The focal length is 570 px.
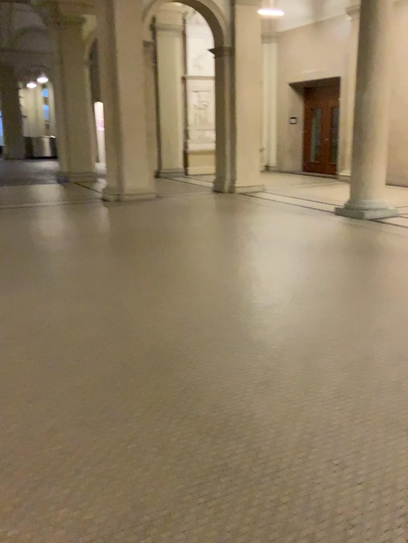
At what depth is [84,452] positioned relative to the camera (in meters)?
2.70

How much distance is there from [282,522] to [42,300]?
338 centimetres

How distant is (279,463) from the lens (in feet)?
8.46

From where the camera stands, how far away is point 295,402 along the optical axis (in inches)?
123

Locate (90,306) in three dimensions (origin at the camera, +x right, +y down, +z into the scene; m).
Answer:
(-0.97, 0.30, 4.88)

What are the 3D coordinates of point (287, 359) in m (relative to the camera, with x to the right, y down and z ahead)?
(0.54, 0.58, 3.70)

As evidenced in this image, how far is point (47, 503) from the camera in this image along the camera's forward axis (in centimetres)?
235

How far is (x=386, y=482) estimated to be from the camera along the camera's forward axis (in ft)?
7.95

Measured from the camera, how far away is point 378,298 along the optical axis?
4888 mm

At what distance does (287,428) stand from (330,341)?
125 cm

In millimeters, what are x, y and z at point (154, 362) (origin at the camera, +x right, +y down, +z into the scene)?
(-324, 593, 3715)

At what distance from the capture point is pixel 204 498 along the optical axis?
2.36 m

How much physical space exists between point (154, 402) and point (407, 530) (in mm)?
1487

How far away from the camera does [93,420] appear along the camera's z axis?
2.99 meters

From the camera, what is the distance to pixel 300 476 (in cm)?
248
